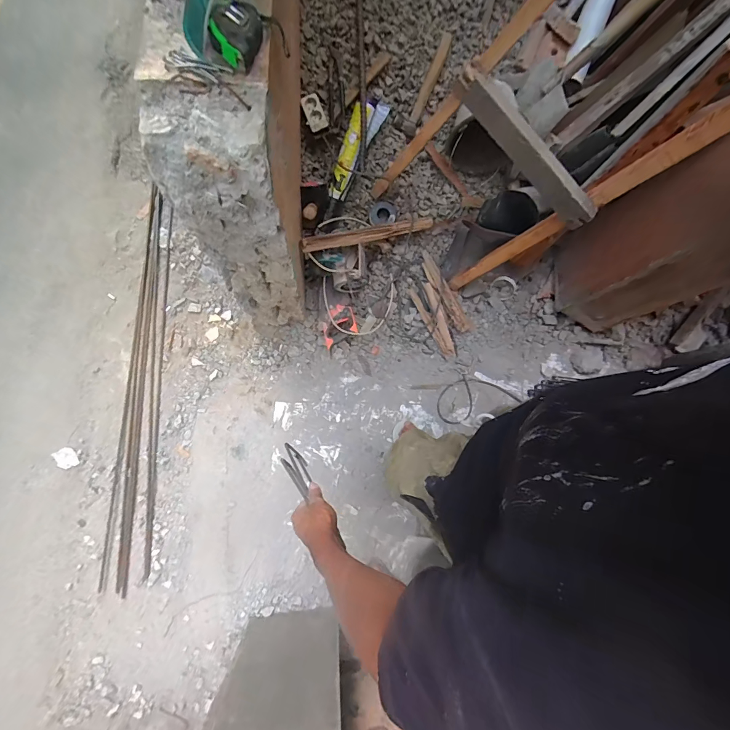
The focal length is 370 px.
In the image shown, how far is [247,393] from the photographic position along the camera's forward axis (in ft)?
4.378

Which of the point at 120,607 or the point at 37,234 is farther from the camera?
the point at 37,234

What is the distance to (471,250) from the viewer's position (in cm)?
144.9

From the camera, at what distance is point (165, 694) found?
1174 mm

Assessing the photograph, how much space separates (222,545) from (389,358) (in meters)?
0.857

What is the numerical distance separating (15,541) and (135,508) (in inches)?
15.16

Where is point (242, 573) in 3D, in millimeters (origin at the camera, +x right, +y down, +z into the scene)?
(-402, 689, 1224)

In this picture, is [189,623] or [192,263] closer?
[189,623]

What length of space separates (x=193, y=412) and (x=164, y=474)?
0.769 feet

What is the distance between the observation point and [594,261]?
122.8cm

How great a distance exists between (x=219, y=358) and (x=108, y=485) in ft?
1.889

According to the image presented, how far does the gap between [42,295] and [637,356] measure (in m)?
2.289

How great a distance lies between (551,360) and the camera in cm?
146.3

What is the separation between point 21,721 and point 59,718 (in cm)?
11.7

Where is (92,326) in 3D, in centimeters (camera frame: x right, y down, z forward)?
(-100.8, -14.2, 136.9)

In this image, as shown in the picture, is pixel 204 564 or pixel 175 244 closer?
pixel 204 564

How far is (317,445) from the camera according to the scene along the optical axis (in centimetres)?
130.2

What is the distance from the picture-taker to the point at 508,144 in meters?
0.901

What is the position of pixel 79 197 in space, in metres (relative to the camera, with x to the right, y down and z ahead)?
(-1.131, -0.665, 1.467)

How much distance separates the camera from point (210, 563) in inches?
48.73

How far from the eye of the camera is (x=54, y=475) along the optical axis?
1272 mm
